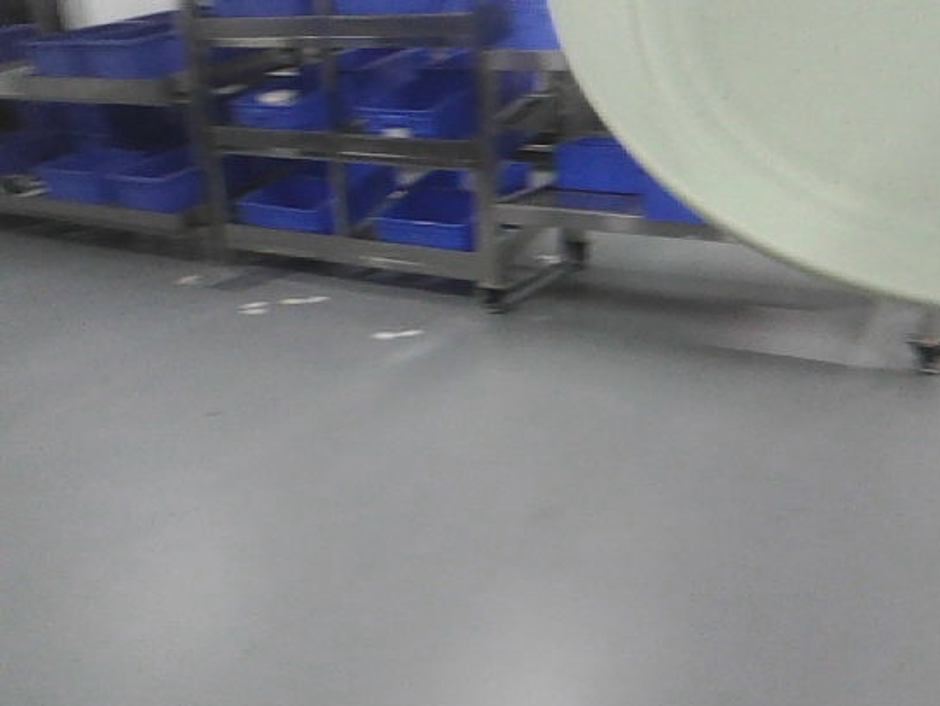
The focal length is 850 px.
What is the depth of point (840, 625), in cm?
147.0
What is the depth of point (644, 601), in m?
1.54
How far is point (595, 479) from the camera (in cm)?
197.4
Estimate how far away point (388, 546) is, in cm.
170.3
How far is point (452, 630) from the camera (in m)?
1.48
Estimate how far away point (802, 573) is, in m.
1.61
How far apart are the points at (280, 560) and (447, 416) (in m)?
0.73
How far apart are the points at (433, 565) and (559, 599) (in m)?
0.27
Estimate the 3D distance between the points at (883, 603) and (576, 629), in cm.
55.1
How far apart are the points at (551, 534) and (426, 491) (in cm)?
34.6
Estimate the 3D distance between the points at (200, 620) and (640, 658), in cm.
77.5
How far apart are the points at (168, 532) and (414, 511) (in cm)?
51.9
